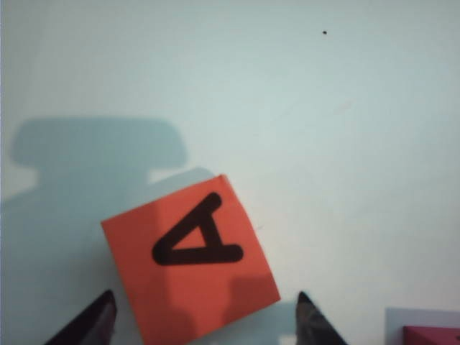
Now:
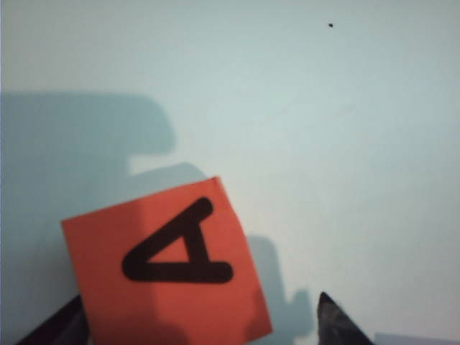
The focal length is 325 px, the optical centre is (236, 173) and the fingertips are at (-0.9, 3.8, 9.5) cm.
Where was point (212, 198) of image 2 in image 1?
[220, 192]
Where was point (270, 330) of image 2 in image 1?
[278, 297]
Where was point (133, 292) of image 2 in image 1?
[162, 274]
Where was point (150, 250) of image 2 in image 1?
[174, 239]
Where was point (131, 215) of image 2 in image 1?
[155, 213]
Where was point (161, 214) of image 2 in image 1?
[179, 209]
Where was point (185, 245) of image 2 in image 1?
[202, 233]
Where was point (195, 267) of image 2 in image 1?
[211, 251]
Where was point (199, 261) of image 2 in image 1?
[214, 245]
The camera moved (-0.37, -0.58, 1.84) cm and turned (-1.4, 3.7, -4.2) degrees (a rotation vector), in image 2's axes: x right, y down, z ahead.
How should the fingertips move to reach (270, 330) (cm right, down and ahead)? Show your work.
Same point in image 1: (278, 297)
Lens distortion: small
With the camera's turn undone = (278, 297) rotated by (1.4, -3.7, 4.2) degrees = (248, 289)
Parallax in y = 289 - 330 = -41 px
Pixels from centre = 289 - 173 = 116 px
Depth = (focal length * move down - pixels from centre * move ahead) / parallax = (325 * (-0.58) - 116 * 1.84) / (-41) = (-188.5 - 213.44) / (-41) = -401.94 / (-41) = 9.8 cm
Right of the camera = (x - centre x) * depth / focal length = (270 - 236) * 9.8 / 325 = 1.0 cm
Down from the camera = (y - centre y) * depth / focal length = (330 - 173) * 9.8 / 325 = 4.7 cm
Offset = (right, down, depth) - fingertips = (1.0, 4.7, 9.8) - (-0.9, 3.8, 9.5) = (1.9, 0.9, 0.3) cm
If I closed now, would that point be between the fingertips? yes
